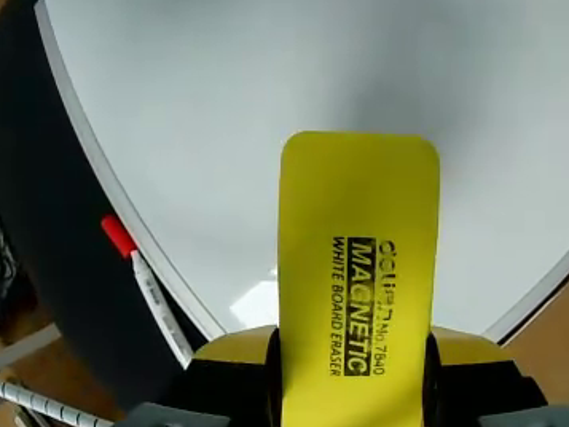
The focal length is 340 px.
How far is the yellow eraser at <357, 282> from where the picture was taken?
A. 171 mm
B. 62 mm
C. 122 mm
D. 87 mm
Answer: D
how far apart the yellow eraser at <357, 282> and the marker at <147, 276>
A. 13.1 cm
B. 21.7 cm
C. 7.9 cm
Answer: B
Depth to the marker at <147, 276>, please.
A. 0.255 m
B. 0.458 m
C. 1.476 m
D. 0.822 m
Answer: A
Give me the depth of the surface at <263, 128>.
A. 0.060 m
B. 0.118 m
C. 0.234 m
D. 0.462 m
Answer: C
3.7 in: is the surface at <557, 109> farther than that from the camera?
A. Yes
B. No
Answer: A
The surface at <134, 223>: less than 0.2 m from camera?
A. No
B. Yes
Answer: A
